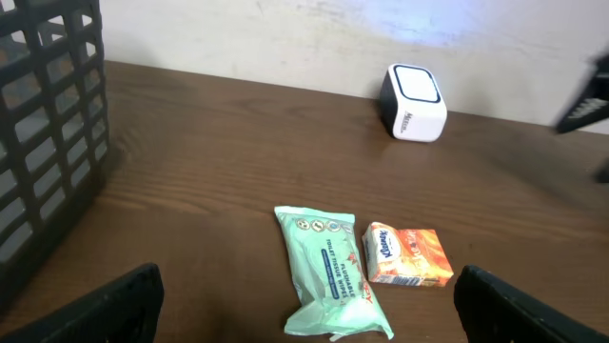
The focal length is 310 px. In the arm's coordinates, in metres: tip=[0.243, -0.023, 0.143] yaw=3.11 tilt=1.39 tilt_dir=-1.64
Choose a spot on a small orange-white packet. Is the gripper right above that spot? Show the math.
Small orange-white packet: at (406, 260)
Where the gripper would land: below the picture
Error right in the picture ≈ 0.115 m
Error up in the picture ≈ 0.119 m
Picture right, in the arm's axes = (cos(yaw), sin(yaw)) = (cos(3.11), sin(3.11)) = (-1.000, 0.032)
Picture up, in the arm's axes = (-sin(yaw), cos(yaw)) = (-0.032, -1.000)
Move = error right · picture right + error up · picture up = 0.115 · (-1.000, 0.032) + 0.119 · (-0.032, -1.000) = (-0.119, -0.115) m
Goal = tip + move = (0.243, -0.023) + (-0.119, -0.115) = (0.124, -0.138) m
Distance to move = √((-0.119)² + (-0.115)²) = 0.165 m
Lined up (within 0.02 m)? 0.165 ≥ 0.02, so no
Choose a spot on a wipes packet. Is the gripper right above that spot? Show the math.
Wipes packet: at (341, 311)
Where the gripper would land: below the picture
Error right in the picture ≈ 0.052 m
Error up in the picture ≈ 0.067 m
Picture right, in the arm's axes = (cos(yaw), sin(yaw)) = (cos(3.11), sin(3.11)) = (-1.000, 0.032)
Picture up, in the arm's axes = (-sin(yaw), cos(yaw)) = (-0.032, -1.000)
Move = error right · picture right + error up · picture up = 0.052 · (-1.000, 0.032) + 0.067 · (-0.032, -1.000) = (-0.054, -0.065) m
Goal = tip + move = (0.243, -0.023) + (-0.054, -0.065) = (0.189, -0.088) m
Distance to move = √((-0.054)² + (-0.065)²) = 0.085 m
Lined up (within 0.02 m)? 0.085 ≥ 0.02, so no
